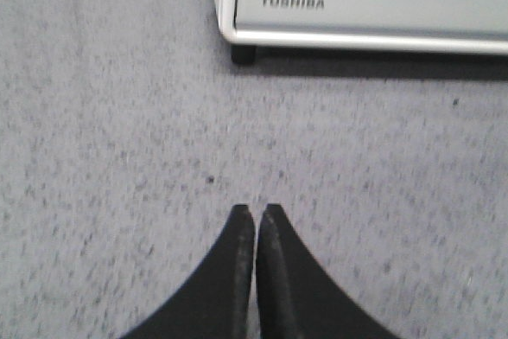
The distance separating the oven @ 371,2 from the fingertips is 199 mm.
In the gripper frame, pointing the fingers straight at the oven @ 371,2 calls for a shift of 74 mm to the right and 43 mm up.
